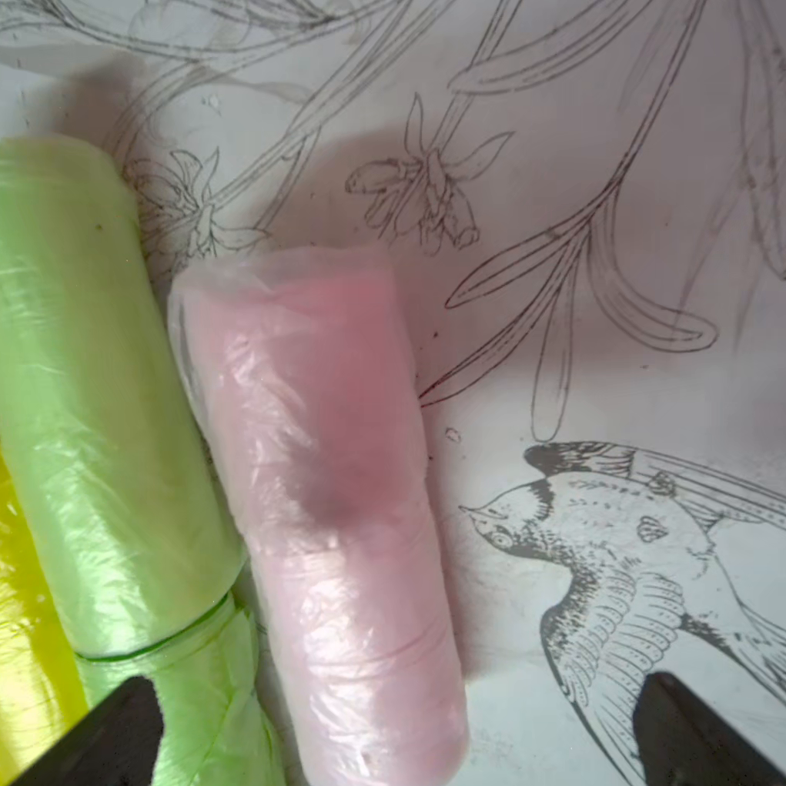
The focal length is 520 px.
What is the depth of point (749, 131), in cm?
12.4
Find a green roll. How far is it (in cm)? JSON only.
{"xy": [26, 203], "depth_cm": 13.8}
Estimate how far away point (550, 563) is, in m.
0.16
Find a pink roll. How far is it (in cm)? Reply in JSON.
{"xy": [288, 326], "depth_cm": 11.9}
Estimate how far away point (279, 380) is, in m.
0.12
